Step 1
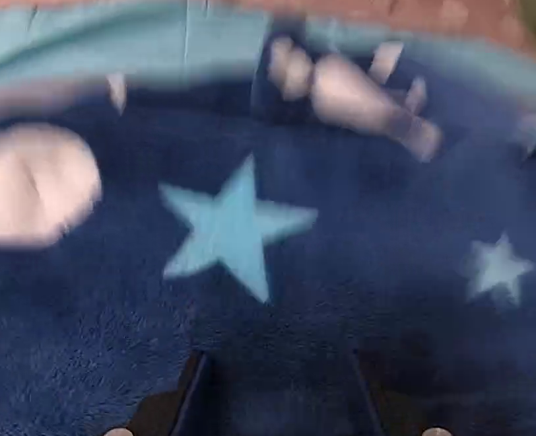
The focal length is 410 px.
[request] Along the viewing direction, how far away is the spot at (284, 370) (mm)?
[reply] The camera is separated from the spot at (284, 370) by 111 millimetres.
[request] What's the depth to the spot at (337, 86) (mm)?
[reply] The spot at (337, 86) appears at a camera distance of 205 millimetres.
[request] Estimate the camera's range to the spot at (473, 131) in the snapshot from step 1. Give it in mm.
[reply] Measured from the camera, the spot at (473, 131) in the snapshot from step 1 is 216 millimetres away.
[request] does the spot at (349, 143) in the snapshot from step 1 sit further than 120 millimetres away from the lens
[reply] yes
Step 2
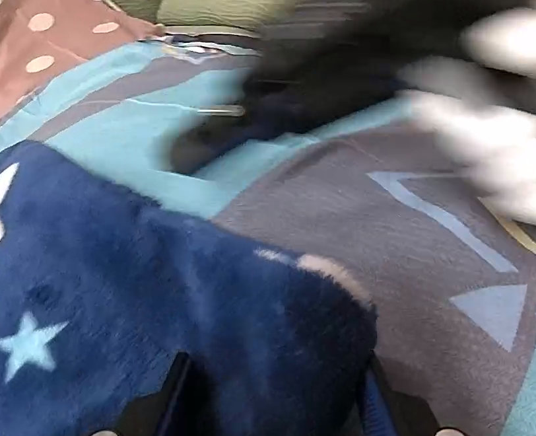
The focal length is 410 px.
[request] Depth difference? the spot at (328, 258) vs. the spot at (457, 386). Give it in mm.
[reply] The range offset of the spot at (328, 258) beyond the spot at (457, 386) is 60 millimetres.
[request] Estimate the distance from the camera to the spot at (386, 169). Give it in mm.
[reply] The distance between the lens and the spot at (386, 169) is 252 millimetres.
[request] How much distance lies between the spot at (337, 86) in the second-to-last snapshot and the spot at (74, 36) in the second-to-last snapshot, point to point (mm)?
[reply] The distance separating the spot at (337, 86) in the second-to-last snapshot and the spot at (74, 36) in the second-to-last snapshot is roughly 431 millimetres.
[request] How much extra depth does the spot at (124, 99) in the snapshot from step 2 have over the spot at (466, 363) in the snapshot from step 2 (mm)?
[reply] The difference in camera distance, the spot at (124, 99) in the snapshot from step 2 minus the spot at (466, 363) in the snapshot from step 2, is 299 millimetres.
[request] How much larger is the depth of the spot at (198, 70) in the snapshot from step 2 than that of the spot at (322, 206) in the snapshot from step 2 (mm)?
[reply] Relative to the spot at (322, 206) in the snapshot from step 2, the spot at (198, 70) in the snapshot from step 2 is further back by 301 millimetres.
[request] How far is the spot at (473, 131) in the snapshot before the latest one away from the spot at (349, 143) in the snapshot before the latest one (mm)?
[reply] In the real scene, the spot at (473, 131) in the snapshot before the latest one and the spot at (349, 143) in the snapshot before the latest one are separated by 86 millimetres, point to point.
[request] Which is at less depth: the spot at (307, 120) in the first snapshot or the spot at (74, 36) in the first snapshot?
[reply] Of the spot at (307, 120) in the first snapshot and the spot at (74, 36) in the first snapshot, the camera is closer to the spot at (307, 120) in the first snapshot.
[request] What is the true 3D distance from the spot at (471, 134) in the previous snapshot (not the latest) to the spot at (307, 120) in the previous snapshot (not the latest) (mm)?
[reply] The distance from the spot at (471, 134) in the previous snapshot (not the latest) to the spot at (307, 120) in the previous snapshot (not the latest) is 101 millimetres.
